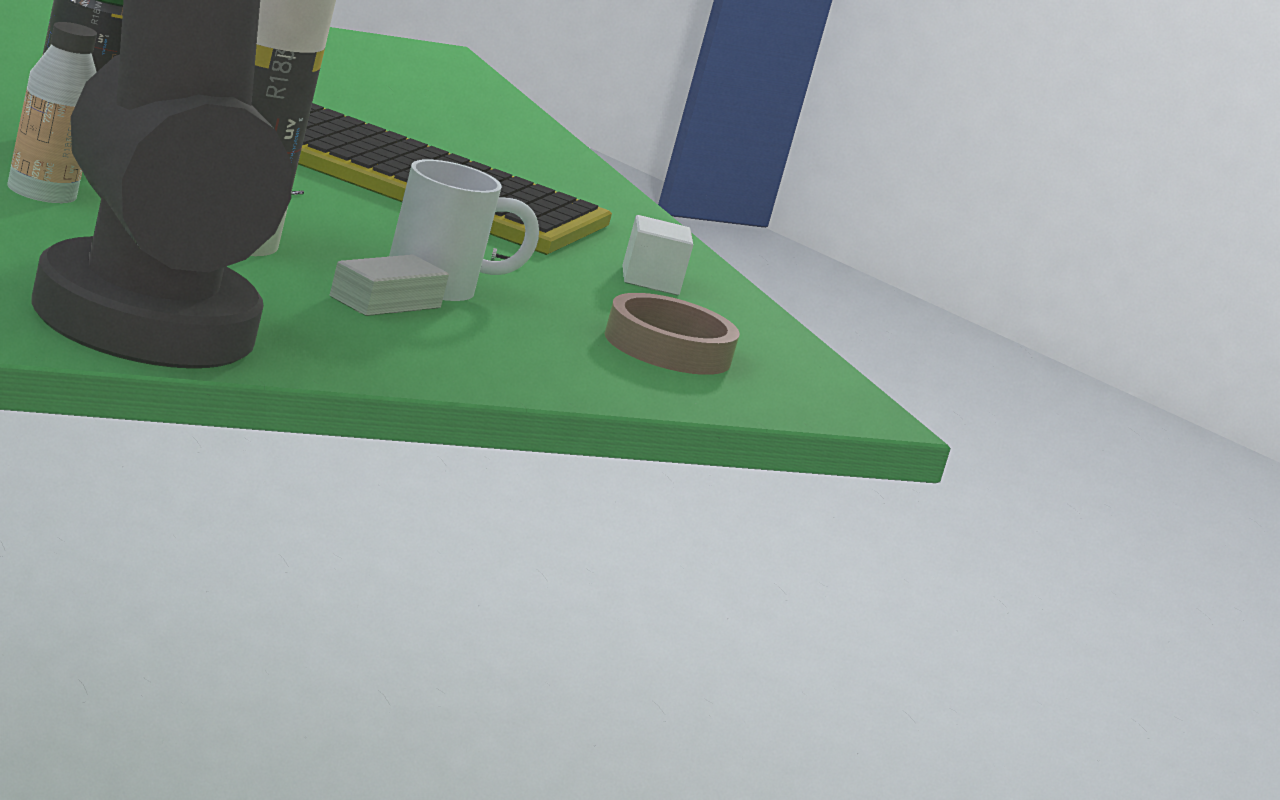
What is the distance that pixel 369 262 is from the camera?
86.11 inches

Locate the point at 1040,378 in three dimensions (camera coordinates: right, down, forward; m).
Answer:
(0.656, -0.035, 5.214)

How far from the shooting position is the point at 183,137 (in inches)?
75.78

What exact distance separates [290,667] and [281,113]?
1347 millimetres

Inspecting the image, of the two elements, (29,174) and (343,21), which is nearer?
(29,174)

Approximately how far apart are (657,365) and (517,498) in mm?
1875

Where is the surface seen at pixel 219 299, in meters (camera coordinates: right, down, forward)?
(-0.265, -0.063, 2.008)

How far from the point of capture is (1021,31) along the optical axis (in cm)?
530.6

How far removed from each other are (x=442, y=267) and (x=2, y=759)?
3.491ft

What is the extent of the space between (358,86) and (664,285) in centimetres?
46.9

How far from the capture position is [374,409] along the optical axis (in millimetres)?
2023

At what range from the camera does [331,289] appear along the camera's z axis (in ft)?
7.152

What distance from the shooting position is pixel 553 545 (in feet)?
13.017

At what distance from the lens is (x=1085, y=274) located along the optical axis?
17.344 ft

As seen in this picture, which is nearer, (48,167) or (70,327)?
(70,327)

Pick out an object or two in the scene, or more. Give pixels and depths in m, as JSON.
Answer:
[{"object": "cube", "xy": [657, 255], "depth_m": 2.388}]

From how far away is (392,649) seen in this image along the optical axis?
3.550 metres

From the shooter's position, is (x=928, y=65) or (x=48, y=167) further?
(x=928, y=65)
